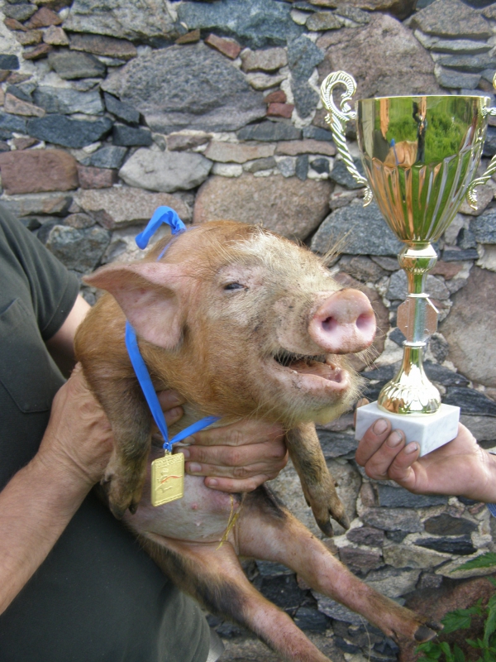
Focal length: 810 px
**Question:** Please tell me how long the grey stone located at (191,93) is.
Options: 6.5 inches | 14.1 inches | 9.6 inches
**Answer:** 9.6 inches

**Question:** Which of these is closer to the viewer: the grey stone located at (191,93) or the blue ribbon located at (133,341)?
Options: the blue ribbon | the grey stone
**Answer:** the blue ribbon

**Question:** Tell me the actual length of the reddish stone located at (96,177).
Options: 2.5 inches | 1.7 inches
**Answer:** 2.5 inches

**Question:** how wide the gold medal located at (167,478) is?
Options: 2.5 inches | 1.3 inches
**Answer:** 1.3 inches

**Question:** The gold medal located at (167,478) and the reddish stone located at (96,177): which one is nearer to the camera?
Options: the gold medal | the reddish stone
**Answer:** the gold medal

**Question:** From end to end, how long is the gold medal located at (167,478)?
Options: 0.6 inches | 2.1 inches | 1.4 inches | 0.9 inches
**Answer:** 2.1 inches

